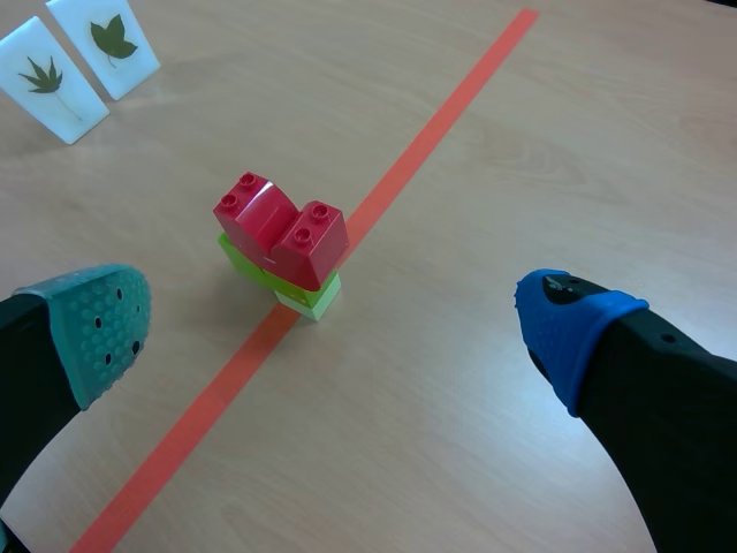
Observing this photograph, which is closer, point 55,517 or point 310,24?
point 55,517

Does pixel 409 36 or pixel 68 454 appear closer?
pixel 68 454

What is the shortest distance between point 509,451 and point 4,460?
25.0 centimetres

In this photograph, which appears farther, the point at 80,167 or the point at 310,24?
the point at 310,24

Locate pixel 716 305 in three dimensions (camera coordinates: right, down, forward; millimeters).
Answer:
(229, 21, 299)

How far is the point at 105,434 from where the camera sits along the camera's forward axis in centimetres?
29.0

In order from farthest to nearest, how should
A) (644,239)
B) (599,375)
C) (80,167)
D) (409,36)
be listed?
(409,36), (80,167), (644,239), (599,375)

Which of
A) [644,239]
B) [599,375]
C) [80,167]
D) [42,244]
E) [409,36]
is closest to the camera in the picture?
[599,375]

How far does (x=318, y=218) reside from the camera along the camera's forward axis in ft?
0.77

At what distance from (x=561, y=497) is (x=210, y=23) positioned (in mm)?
557

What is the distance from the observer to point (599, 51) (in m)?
0.43

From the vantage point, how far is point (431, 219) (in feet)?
1.16

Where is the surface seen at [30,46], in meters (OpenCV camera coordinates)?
(-0.276, -0.181, 0.354)

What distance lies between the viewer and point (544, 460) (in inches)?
10.40

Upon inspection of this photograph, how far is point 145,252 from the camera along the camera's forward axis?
1.167 ft

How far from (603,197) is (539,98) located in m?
0.12

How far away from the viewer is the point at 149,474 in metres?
0.28

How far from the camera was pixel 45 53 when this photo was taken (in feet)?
1.20

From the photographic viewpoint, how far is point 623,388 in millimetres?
79

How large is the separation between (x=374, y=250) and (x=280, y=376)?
11.4 cm

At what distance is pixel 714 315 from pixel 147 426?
1.250ft

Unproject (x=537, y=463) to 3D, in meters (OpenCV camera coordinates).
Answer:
(0.095, 0.112, 0.263)
